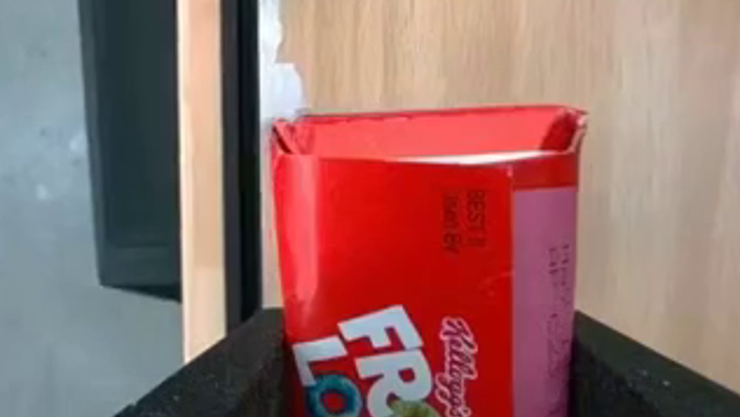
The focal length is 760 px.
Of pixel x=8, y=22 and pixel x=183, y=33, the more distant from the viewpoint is pixel x=8, y=22.
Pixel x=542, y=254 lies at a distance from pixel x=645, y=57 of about 16 cm.
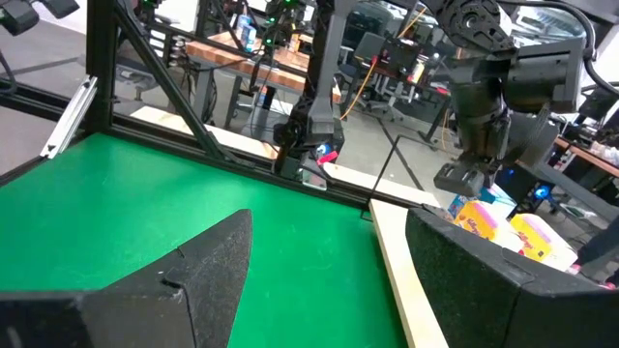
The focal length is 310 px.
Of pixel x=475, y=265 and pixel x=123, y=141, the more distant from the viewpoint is pixel x=123, y=141.
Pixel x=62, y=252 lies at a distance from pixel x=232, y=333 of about 21 cm.
